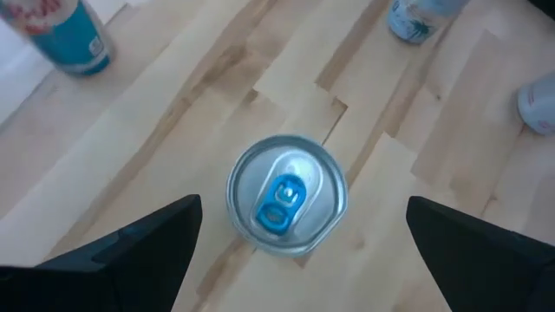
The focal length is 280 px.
Compute the depth of pixel (128, 210) in camera coordinates. [mm] Number only. Answer: 228
Compute the depth of the upright can at pixel (286, 194) in camera coordinates. [mm] Number only. Answer: 116
Compute the depth of pixel (168, 263) in camera coordinates. [mm] Number only. Answer: 81
